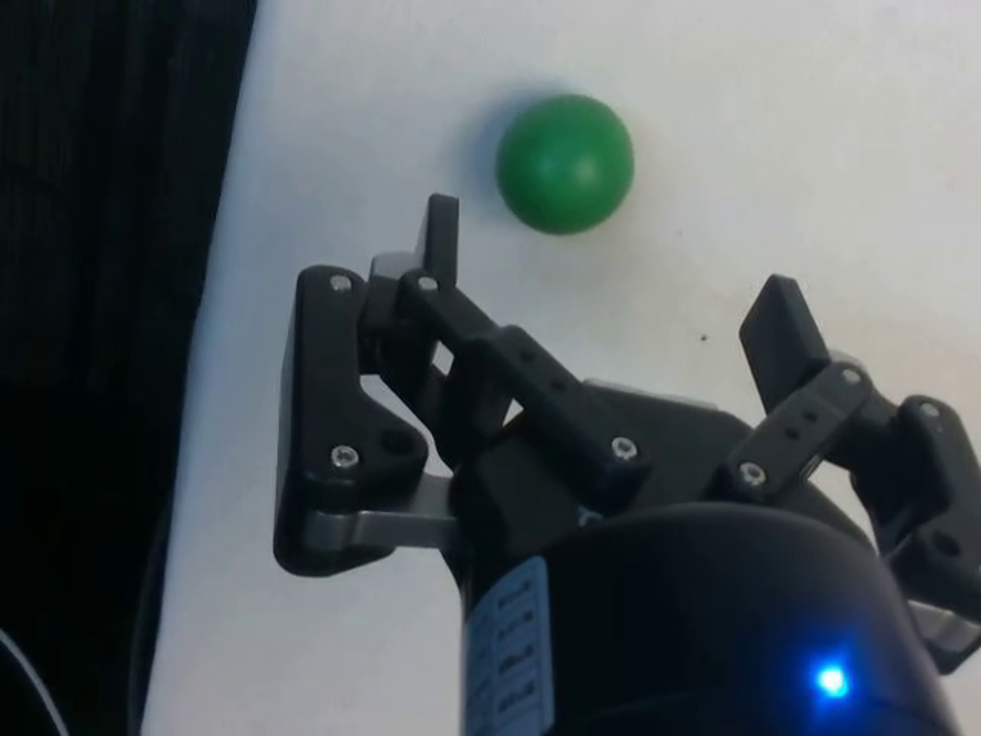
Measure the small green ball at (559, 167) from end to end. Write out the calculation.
True span ≈ 4.4 cm
Endpoints: (503, 196), (627, 134)
Span in the image = √((627 − 503)² + (196 − 134)²) = 139 px
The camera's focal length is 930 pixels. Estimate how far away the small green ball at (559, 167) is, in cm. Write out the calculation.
Depth = focal length × true span / span in the image = 930 × 4.4 / 139 = 29.4 cm
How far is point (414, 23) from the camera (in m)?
0.301
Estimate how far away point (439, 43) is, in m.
0.304
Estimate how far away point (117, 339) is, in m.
1.197
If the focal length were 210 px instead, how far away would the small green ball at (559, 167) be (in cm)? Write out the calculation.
Depth = focal length × true span / span in the image = 210 × 4.4 / 139 = 6.6 cm
